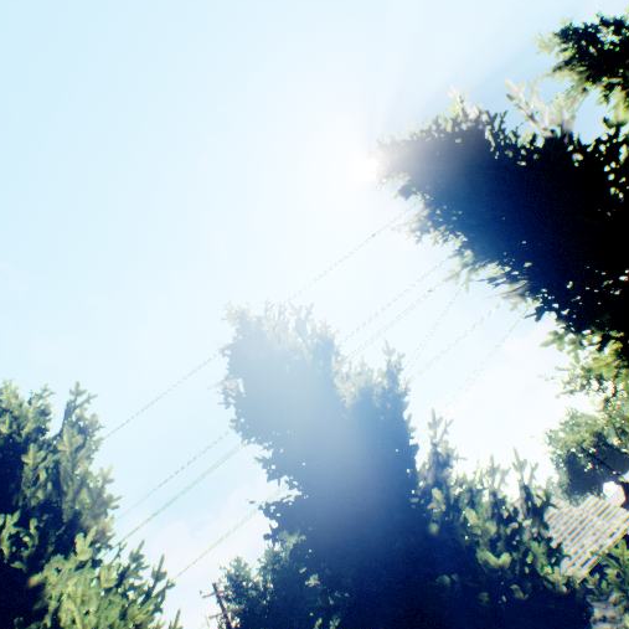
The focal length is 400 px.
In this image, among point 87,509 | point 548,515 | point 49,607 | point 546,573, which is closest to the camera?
point 546,573

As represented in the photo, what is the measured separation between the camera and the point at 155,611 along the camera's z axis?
627 cm

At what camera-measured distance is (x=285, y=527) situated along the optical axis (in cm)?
531

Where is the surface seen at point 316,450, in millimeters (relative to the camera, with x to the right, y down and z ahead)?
(6, 1669, 5037)

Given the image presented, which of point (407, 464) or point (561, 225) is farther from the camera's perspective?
point (561, 225)

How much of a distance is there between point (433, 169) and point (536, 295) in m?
3.24

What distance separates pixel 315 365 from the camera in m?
6.93

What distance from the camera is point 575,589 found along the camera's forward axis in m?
3.90

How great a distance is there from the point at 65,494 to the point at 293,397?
4.37 meters

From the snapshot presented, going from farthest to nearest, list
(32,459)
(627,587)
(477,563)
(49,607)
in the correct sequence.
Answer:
(32,459), (49,607), (627,587), (477,563)

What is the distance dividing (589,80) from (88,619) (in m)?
15.1

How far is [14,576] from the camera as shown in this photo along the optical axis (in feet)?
18.3

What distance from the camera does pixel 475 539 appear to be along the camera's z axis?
167 inches

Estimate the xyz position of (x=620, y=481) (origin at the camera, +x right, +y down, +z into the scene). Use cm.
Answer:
(5662, 3084, 8061)

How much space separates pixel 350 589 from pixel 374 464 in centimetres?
139

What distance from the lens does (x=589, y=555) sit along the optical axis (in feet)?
68.4

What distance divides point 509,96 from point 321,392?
6.24 meters

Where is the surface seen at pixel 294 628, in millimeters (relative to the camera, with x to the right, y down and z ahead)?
(-3303, 46418, 62029)

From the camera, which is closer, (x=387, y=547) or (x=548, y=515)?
(x=387, y=547)

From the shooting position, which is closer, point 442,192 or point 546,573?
point 546,573

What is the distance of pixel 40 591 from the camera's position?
5.51 meters

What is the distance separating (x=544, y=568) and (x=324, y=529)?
2437mm

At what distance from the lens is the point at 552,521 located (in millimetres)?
23938
